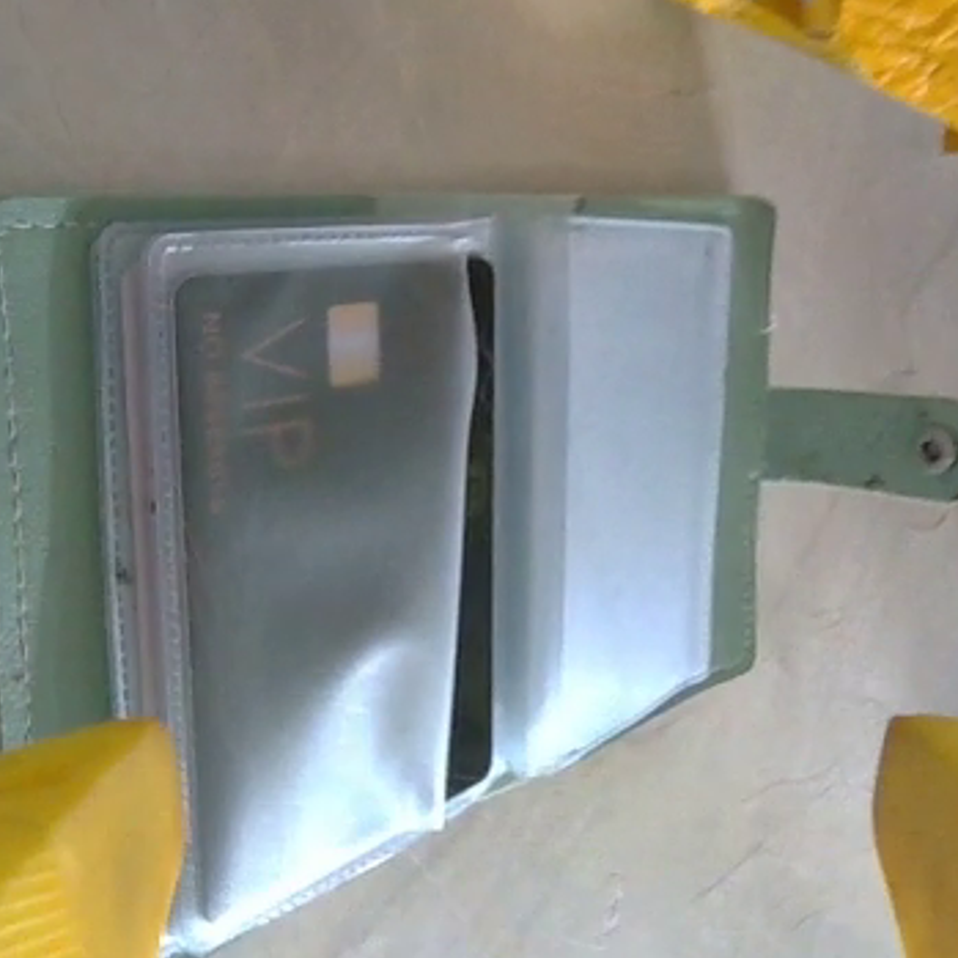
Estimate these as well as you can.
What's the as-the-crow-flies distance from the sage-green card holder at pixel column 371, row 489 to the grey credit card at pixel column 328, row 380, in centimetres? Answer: approximately 2 centimetres
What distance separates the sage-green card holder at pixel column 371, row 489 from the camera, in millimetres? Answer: approximately 153 millimetres
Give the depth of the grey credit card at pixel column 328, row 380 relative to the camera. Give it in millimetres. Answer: approximately 145 millimetres
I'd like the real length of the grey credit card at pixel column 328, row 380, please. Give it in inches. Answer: approximately 3 inches
